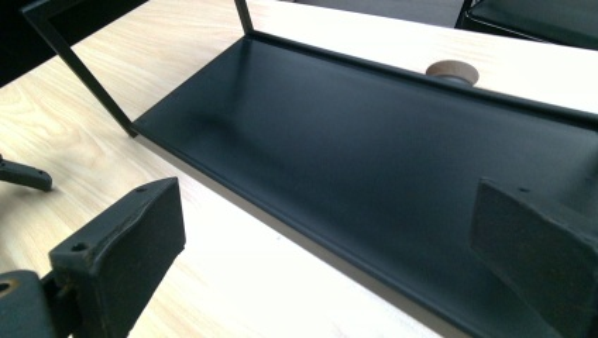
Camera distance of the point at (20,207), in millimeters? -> The point at (20,207) is at a depth of 292 mm.
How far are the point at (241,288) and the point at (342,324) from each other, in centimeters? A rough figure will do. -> distance from the point at (241,288) to the point at (342,324) is roughly 7 cm
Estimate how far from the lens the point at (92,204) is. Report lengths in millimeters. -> The camera sees the point at (92,204) at a depth of 281 mm.
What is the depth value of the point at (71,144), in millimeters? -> Looking through the camera, the point at (71,144) is about 344 mm away.
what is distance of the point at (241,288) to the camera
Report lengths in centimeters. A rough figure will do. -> Measured from the camera, the point at (241,288) is 21 cm away.
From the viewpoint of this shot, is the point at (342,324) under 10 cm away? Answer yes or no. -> no
